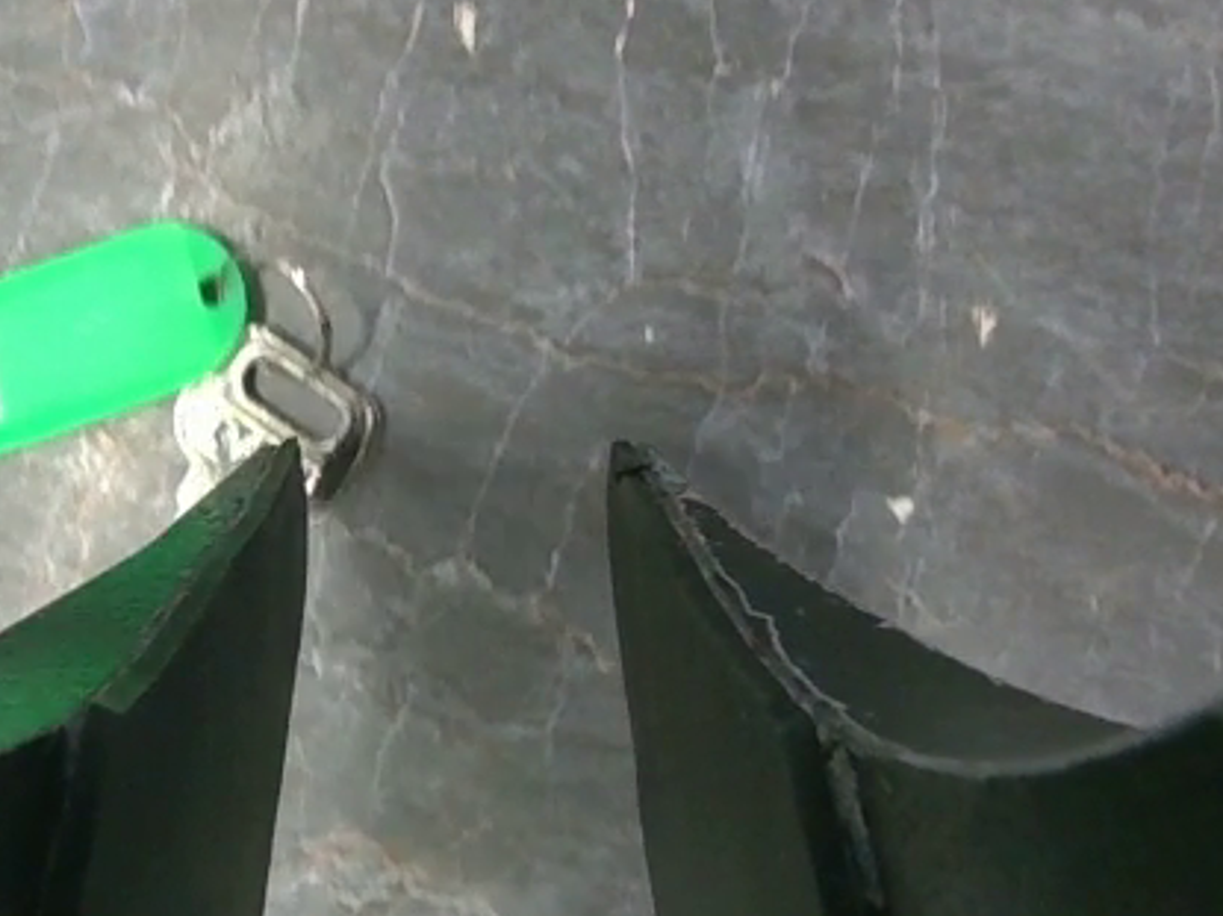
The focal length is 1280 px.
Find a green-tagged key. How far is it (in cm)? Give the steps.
Location: (72, 340)
Edge pixels: (46, 259), (103, 420)
Size in the image = √((103 − 46)² + (420 − 259)²) = 171 px
Physical size ≈ 2.2 cm
Depth = focal length × physical size ÷ size in the image = 1280 × 2.2 ÷ 171 = 16.5 cm
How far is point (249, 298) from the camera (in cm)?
16.4
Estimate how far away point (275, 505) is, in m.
0.12
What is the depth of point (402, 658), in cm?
16.2
